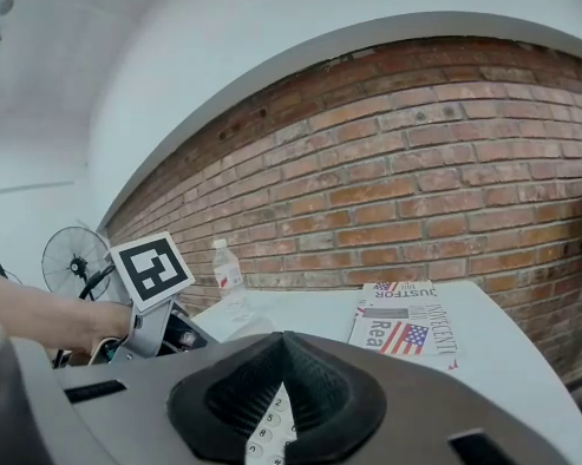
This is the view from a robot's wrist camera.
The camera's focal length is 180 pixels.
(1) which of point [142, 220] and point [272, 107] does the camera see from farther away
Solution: point [142, 220]
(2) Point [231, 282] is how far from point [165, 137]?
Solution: around 64.9 cm
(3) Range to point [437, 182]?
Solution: around 38.4 cm
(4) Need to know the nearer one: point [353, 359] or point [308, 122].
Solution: point [353, 359]
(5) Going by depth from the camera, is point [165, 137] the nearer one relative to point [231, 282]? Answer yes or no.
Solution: no
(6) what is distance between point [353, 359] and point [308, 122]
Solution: around 58.6 cm
